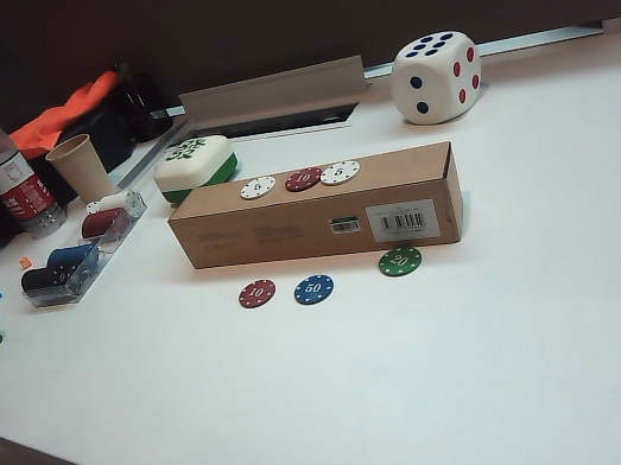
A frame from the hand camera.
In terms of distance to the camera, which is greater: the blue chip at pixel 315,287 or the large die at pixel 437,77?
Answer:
The large die.
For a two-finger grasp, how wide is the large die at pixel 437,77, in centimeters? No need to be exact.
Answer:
11 centimeters.
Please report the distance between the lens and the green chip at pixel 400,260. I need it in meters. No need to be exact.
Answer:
0.49 meters.
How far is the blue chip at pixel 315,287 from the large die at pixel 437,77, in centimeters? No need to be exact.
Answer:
30 centimeters.
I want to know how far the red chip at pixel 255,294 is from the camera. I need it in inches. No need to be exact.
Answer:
21 inches.
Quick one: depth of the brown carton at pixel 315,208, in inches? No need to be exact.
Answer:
20 inches.
